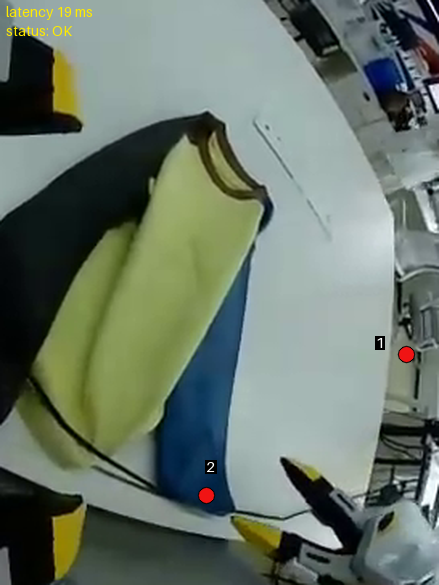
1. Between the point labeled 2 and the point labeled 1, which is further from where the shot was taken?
point labeled 1
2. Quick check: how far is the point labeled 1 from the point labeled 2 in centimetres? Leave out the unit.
464.0
